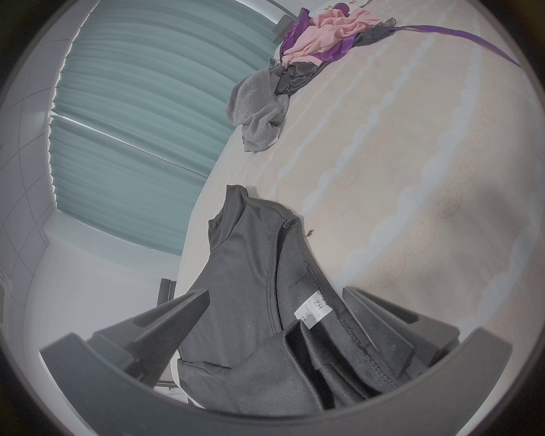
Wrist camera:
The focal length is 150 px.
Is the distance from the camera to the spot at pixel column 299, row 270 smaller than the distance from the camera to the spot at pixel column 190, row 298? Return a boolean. False
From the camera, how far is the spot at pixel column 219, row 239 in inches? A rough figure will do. 12 inches.
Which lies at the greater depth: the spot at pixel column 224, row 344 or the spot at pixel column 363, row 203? The spot at pixel column 224, row 344.
